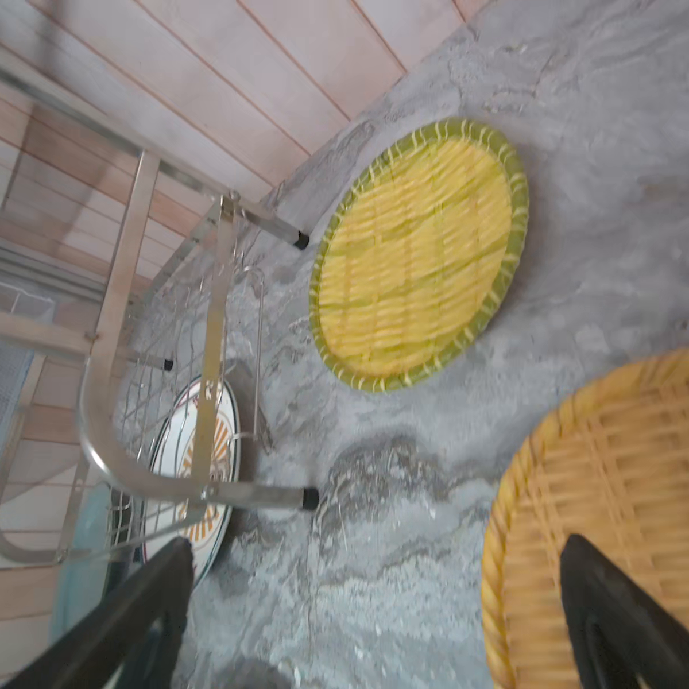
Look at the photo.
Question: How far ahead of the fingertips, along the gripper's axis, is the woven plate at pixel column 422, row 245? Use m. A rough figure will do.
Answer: 0.21

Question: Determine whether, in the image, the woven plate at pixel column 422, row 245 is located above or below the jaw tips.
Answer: above

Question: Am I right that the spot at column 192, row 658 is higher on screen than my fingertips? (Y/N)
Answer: N

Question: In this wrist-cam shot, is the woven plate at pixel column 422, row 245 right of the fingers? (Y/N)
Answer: Y

